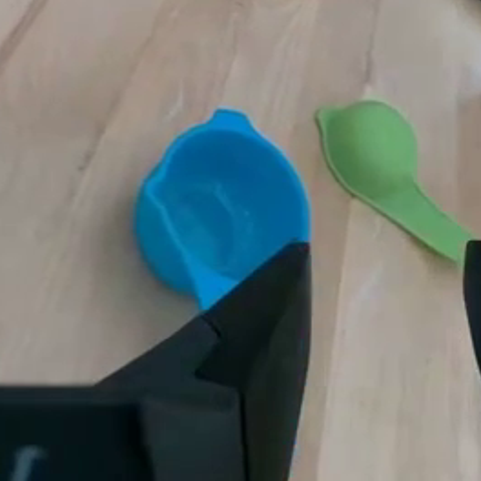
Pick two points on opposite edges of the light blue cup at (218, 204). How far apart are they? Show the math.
Physical span ≈ 7.2 cm
Endpoints: (144, 255), (287, 158)
Span in the image = √((287 - 144)² + (255 - 158)²) = 173 px
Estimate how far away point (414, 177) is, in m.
0.383
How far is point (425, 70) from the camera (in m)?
0.450
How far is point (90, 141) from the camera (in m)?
0.248
